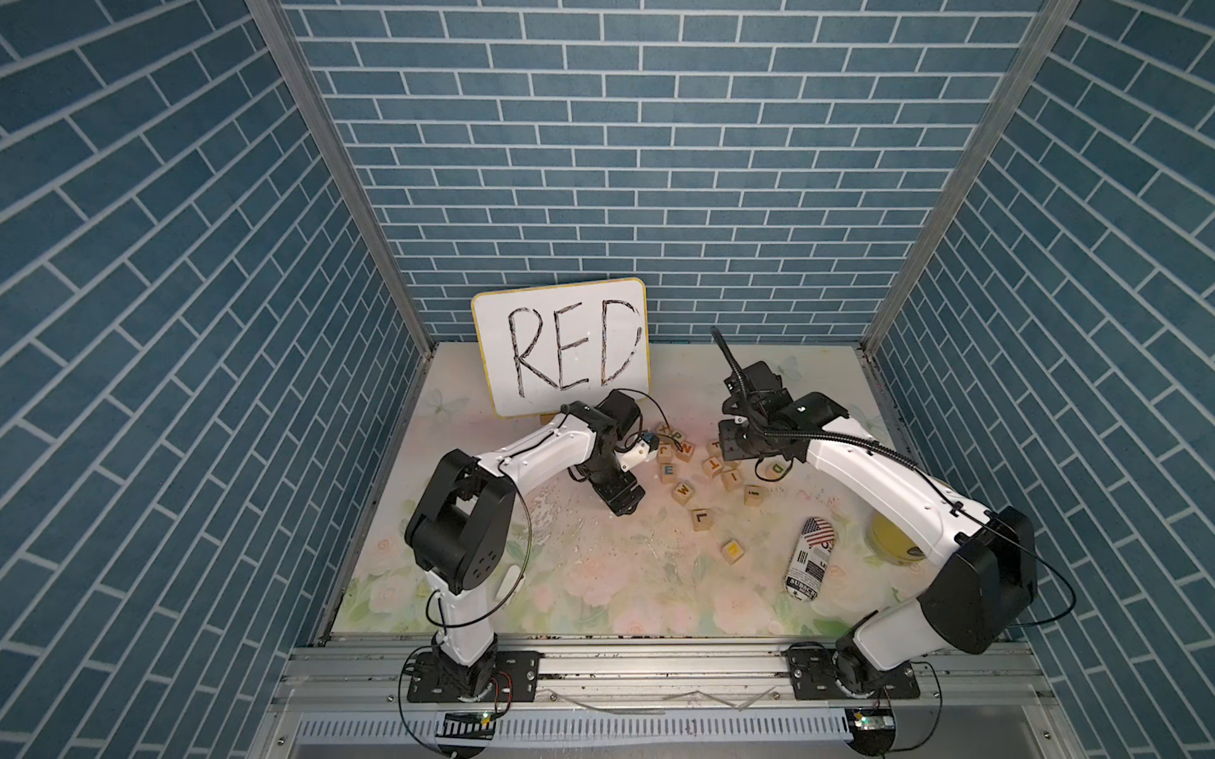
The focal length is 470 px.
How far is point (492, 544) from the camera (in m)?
0.497
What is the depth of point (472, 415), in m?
1.093
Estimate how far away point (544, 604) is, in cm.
82.6
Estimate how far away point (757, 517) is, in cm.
93.4
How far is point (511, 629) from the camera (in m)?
0.803
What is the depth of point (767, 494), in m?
0.968
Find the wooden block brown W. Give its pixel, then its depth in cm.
(683, 491), 93.7 cm
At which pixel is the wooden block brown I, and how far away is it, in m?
(731, 479), 0.960 m
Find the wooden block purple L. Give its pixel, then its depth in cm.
(702, 519), 89.7 cm
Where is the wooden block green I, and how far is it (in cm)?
(753, 493), 93.7 cm
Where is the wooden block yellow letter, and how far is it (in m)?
(731, 551), 0.858 m
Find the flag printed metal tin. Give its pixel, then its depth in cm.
(817, 537), 87.6 cm
